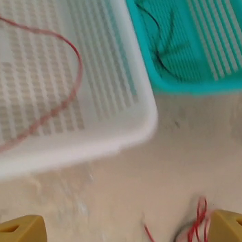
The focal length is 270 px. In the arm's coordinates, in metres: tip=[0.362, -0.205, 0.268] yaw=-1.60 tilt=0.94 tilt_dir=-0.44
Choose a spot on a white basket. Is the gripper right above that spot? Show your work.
White basket: at (139, 124)
Spot straight below the gripper: (16, 229)
Error right in the picture ≈ 0.100 m
Error up in the picture ≈ 0.110 m
Picture right, in the arm's axes = (cos(yaw), sin(yaw)) = (cos(-1.60), sin(-1.60)) = (-0.029, -1.000)
Picture up, in the arm's axes = (-sin(yaw), cos(yaw)) = (1.000, -0.029)
Move = error right · picture right + error up · picture up = 0.100 · (-0.029, -1.000) + 0.110 · (1.000, -0.029) = (0.107, -0.103) m
Goal = tip + move = (0.362, -0.205) + (0.107, -0.103) = (0.469, -0.308) m
Length of the move = √(0.107² + (-0.103)²) = 0.149 m
Lined up (within 0.02 m)? 0.149 ≥ 0.02, so no
